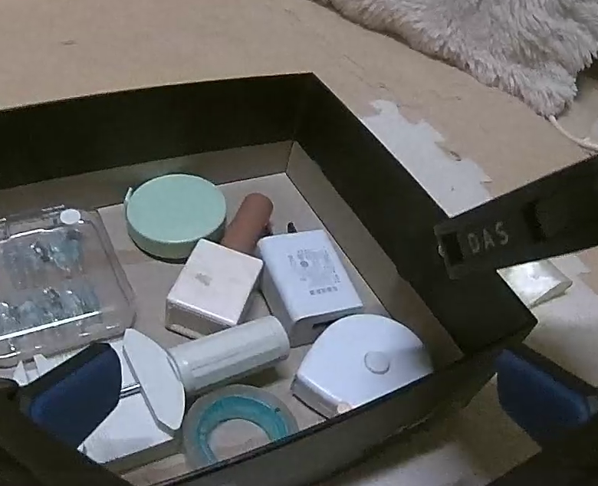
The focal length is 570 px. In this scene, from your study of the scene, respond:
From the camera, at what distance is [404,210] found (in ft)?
0.823

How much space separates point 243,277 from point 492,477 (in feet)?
0.458

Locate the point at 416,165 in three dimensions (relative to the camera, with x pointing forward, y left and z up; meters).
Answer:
(0.375, -0.079, 0.052)

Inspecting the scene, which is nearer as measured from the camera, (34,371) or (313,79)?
(34,371)

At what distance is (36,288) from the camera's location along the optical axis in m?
0.237

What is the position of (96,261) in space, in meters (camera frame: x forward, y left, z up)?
(0.255, 0.094, -0.009)

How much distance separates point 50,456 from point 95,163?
21.0 cm

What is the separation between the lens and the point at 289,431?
0.209 metres

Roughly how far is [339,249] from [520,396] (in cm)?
18.1

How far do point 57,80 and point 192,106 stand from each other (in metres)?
0.151

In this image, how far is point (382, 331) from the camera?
0.796 ft

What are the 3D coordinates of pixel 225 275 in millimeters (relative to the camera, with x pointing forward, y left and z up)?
(242, 31, -14)

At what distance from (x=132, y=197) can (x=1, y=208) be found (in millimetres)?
66

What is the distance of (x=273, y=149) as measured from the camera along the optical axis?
31.4cm

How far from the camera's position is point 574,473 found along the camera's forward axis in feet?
0.222

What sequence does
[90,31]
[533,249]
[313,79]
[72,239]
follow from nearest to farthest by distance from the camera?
[533,249]
[72,239]
[313,79]
[90,31]

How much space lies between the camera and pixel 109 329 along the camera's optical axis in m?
0.233

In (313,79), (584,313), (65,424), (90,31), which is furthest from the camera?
(90,31)

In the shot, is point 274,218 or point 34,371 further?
point 274,218

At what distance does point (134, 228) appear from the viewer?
261 millimetres

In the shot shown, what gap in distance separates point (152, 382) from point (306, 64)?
1.041 feet

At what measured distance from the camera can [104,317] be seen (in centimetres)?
23.6

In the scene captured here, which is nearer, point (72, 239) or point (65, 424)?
point (65, 424)
